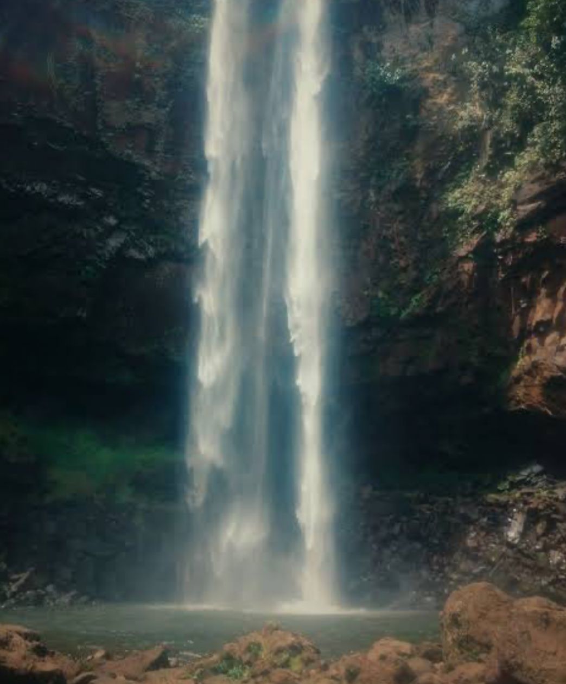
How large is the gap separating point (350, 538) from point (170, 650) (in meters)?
10.4

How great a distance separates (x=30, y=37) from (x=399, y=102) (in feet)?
38.1

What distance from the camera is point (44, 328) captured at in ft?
70.1

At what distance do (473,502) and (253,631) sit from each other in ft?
31.0

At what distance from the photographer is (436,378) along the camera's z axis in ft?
67.8

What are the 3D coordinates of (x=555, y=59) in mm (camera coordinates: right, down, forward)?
(6976, -7233, 18188)

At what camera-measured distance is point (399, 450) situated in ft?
71.7

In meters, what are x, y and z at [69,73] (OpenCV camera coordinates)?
(-6.56, -8.23, 21.78)

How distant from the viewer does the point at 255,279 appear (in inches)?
917

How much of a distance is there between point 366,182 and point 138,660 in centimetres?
1704

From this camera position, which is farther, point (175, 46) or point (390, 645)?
point (175, 46)

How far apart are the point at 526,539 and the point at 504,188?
30.7 ft

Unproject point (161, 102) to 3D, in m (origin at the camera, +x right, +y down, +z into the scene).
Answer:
(-3.94, -7.74, 23.00)

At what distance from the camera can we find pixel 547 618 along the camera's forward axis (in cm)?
762

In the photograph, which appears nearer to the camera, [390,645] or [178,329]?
[390,645]

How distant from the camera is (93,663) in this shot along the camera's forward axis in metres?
9.08

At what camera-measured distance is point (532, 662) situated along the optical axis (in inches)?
283

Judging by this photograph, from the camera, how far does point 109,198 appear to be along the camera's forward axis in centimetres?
2164

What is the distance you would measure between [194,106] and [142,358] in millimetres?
8539

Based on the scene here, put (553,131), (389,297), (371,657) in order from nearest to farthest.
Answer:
(371,657) → (553,131) → (389,297)

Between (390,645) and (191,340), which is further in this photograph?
(191,340)

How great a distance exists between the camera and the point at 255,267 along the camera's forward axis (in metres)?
23.4

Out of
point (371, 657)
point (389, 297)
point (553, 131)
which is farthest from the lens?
point (389, 297)
